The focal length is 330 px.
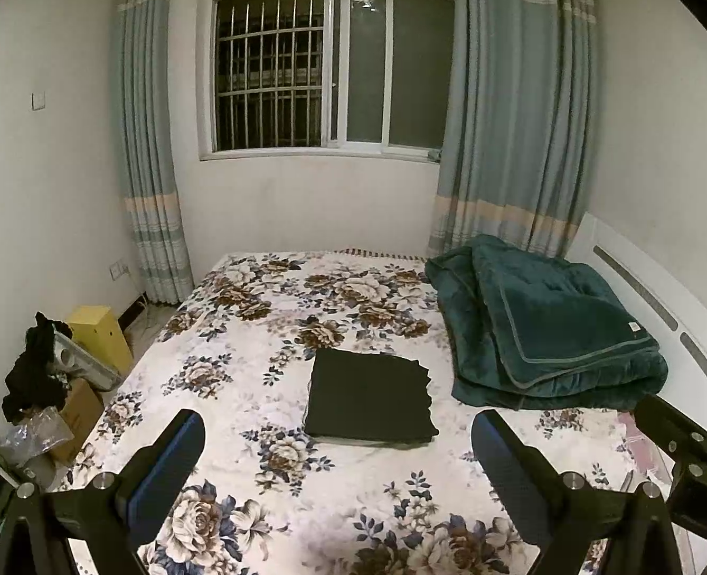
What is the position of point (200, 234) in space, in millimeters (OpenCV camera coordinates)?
(-959, -352, 1868)

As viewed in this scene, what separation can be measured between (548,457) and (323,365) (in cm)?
68.4

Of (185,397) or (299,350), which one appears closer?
(185,397)

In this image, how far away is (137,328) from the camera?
5.759 ft

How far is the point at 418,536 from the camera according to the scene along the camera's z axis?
0.520m

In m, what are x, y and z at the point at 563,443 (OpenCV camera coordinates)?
(0.618, 0.430, 0.710)

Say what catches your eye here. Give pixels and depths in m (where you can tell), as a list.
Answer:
- folded green blanket [551,333]: 0.755 m
- dark garment [369,398]: 0.751 m
- floral bed sheet [250,339]: 1.029 m
- white headboard [651,296]
- window [324,69]

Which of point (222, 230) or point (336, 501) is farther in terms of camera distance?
point (222, 230)

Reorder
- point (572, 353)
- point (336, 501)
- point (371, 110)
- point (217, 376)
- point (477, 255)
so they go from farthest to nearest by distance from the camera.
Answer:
point (371, 110) → point (477, 255) → point (217, 376) → point (572, 353) → point (336, 501)

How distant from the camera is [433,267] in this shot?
1.370 metres

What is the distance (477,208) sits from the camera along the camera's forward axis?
5.166 ft

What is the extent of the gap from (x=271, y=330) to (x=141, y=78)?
1606mm

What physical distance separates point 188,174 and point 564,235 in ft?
7.293

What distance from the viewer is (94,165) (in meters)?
1.343

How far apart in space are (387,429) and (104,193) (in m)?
1.998

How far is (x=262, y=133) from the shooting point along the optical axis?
5.721 feet

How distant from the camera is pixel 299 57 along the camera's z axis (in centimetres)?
151.5

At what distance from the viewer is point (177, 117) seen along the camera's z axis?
4.992 feet
